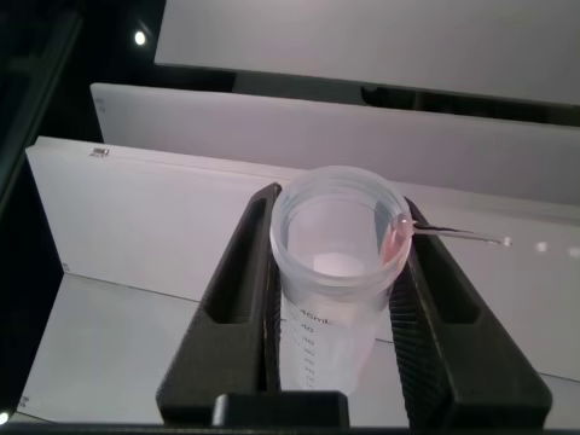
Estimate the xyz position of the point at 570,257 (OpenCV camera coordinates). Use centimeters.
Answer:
(56.3, 8.1, 77.3)

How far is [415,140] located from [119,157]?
746 mm

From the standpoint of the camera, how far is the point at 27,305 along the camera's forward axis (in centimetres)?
227.3

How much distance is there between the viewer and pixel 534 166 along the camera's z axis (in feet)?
3.120

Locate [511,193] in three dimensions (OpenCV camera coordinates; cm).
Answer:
(56.2, -6.0, 98.2)

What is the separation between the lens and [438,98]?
55.49 inches

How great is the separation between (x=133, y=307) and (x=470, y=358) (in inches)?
46.23

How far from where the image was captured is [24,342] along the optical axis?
224.8 centimetres

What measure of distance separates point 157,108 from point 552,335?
117.9 centimetres

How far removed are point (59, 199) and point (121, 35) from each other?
143.1 centimetres

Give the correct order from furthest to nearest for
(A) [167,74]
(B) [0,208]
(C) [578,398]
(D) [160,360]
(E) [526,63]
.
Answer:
(B) [0,208]
(A) [167,74]
(E) [526,63]
(D) [160,360]
(C) [578,398]

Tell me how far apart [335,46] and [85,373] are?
1.339 meters

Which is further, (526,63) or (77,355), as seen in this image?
(526,63)

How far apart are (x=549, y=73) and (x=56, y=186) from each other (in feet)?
5.149

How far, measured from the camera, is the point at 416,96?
1.421 meters

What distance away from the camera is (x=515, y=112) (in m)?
1.362

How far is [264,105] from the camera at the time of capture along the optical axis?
42.36 inches

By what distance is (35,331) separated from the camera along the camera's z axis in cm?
225.7

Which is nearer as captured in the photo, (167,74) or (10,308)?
(167,74)

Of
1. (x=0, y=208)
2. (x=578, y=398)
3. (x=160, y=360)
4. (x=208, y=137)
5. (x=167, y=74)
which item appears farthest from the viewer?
(x=0, y=208)

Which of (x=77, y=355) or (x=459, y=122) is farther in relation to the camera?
(x=77, y=355)

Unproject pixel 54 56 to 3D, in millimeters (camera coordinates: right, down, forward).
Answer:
(-1273, -874, 2106)

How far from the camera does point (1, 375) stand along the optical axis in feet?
7.398
